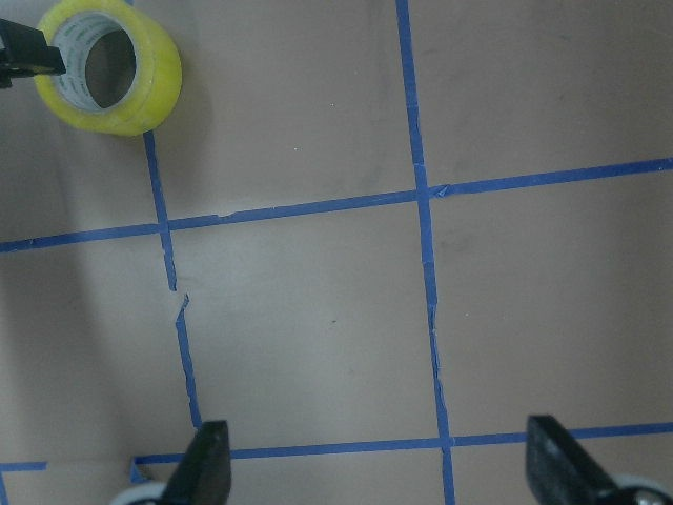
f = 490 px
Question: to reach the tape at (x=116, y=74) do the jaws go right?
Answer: No.

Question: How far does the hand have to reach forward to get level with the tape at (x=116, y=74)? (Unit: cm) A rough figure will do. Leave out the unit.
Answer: 32

